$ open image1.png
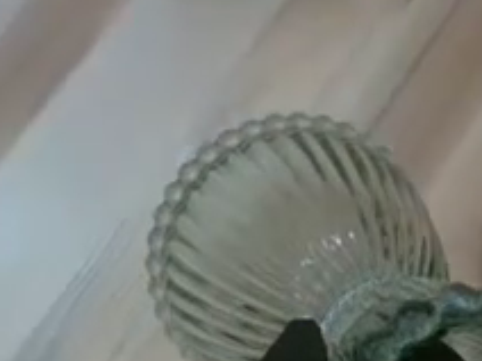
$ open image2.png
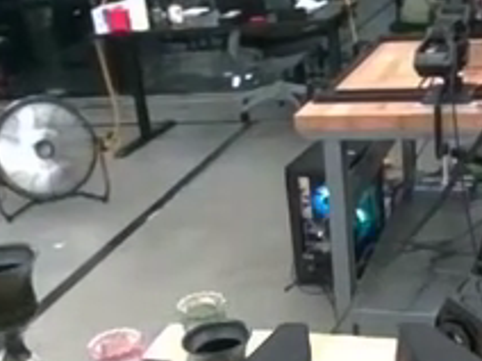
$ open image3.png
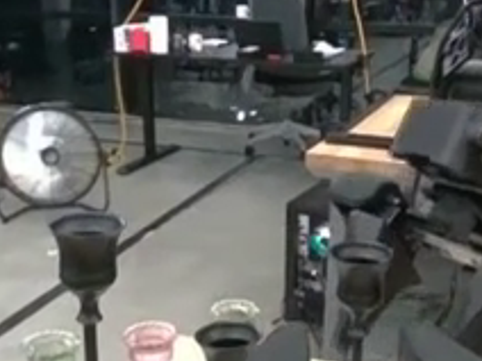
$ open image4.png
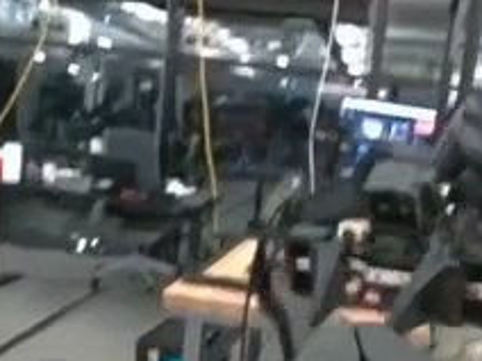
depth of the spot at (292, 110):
4614 mm.
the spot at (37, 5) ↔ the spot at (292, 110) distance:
1763 mm.
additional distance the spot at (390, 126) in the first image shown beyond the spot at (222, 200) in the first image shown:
160 mm.
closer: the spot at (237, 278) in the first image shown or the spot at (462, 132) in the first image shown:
The spot at (237, 278) in the first image shown.
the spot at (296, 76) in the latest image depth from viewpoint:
4600 mm.
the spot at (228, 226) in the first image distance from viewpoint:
152 mm.
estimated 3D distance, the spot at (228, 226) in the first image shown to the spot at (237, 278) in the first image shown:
11 mm.
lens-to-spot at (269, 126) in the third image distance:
5047 mm.
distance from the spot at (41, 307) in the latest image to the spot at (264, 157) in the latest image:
1635 mm.
